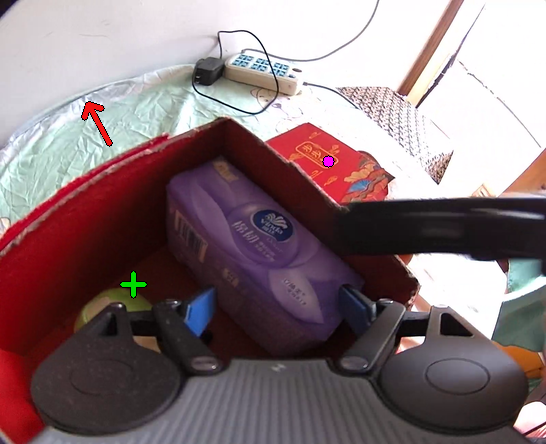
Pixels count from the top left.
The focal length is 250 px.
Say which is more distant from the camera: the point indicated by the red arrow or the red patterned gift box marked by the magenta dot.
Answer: The point indicated by the red arrow.
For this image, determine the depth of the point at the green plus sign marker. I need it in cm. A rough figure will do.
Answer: 20cm.
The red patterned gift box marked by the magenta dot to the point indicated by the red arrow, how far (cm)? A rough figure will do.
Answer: 40cm.
